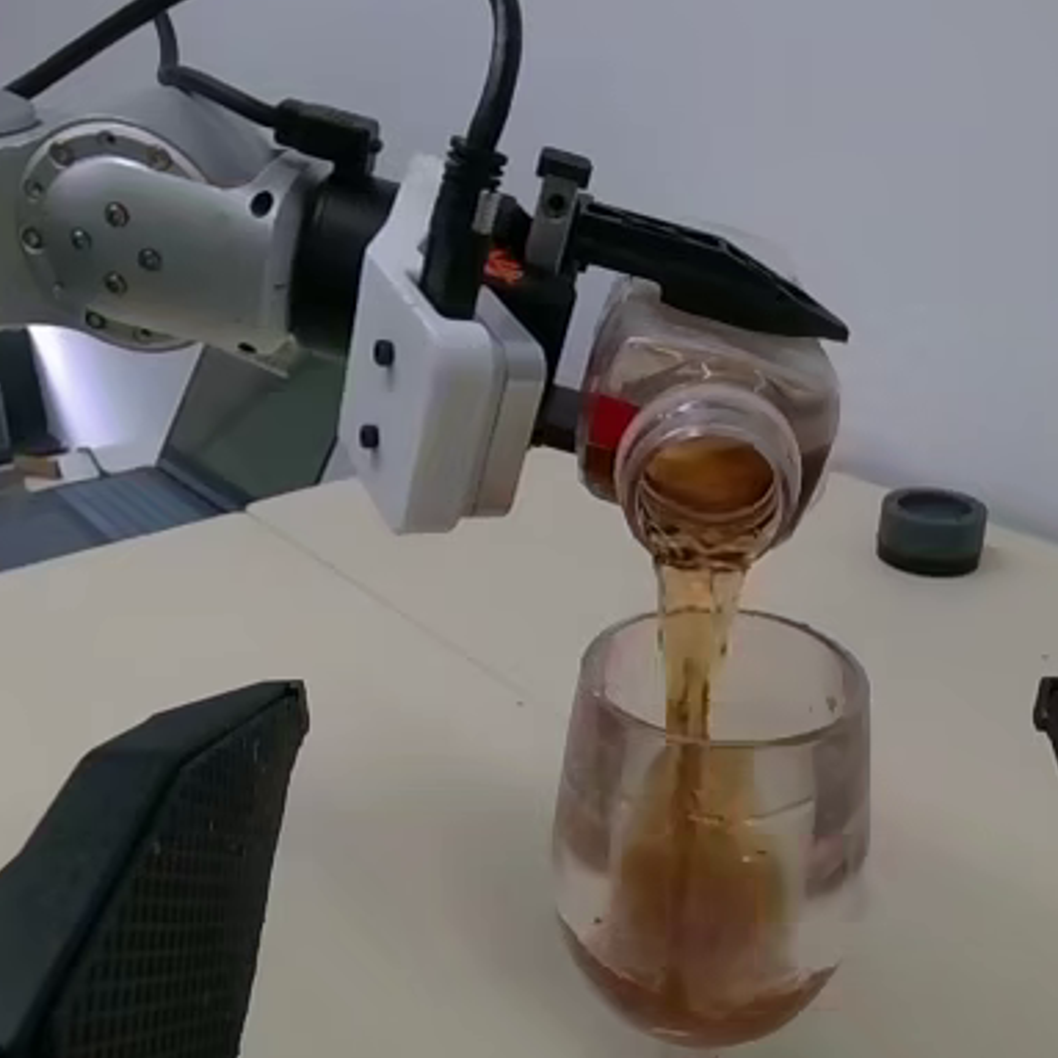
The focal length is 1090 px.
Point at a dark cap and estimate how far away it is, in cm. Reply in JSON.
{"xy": [932, 529], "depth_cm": 62.9}
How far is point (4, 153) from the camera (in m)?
0.25
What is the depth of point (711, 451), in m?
0.21
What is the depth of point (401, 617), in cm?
59.3
